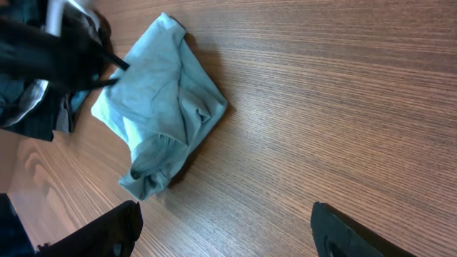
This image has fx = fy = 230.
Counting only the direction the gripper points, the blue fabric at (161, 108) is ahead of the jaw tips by 20.0 cm.
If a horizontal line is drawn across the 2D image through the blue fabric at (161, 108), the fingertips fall below it.
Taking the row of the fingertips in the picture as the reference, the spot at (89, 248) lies below it.
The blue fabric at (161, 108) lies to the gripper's left.
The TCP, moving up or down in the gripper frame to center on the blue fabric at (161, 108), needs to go 2.7 cm down.
